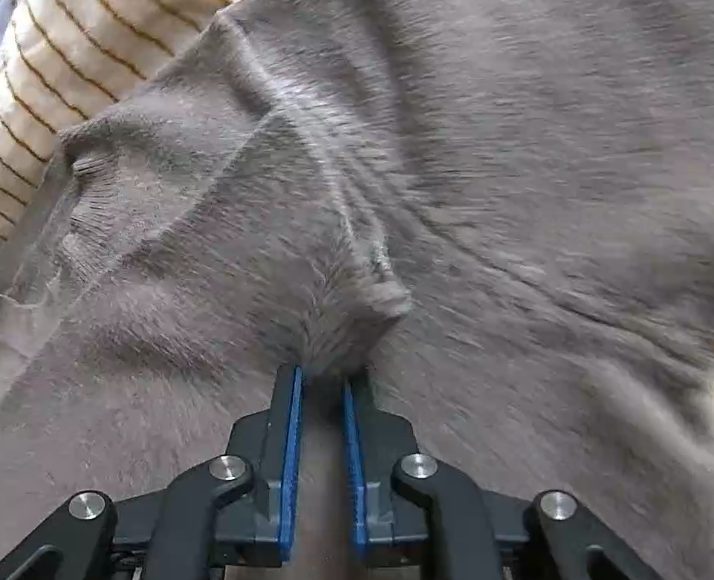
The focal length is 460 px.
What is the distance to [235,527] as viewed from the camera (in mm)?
68

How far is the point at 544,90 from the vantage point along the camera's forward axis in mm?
108

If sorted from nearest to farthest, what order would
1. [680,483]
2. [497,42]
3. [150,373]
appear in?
[680,483] < [497,42] < [150,373]

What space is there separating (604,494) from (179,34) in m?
0.22

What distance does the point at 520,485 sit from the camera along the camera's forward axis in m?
0.10

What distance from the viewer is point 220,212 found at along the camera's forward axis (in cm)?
13.5

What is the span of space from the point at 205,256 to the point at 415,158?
0.07 metres

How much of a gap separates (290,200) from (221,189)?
0.097 ft

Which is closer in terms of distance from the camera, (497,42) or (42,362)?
(497,42)

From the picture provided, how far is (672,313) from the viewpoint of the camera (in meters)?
0.09

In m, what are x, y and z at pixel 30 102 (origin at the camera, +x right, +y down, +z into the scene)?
(-0.167, -0.095, 0.177)

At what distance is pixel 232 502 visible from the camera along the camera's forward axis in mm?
73

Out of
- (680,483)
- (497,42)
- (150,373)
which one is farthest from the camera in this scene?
(150,373)

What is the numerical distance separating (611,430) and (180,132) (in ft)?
0.54

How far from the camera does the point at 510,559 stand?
0.226 ft

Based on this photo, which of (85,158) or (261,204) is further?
(85,158)

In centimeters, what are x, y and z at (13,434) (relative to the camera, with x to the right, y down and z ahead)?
(-19.4, 8.7, 19.9)

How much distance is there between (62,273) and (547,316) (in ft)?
0.65

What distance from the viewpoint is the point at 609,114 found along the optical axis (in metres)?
0.10

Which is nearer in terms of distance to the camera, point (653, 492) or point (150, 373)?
point (653, 492)

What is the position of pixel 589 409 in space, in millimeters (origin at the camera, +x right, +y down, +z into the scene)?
(56, 29, 97)

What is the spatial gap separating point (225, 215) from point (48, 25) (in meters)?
0.15

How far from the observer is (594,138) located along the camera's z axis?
0.10 meters
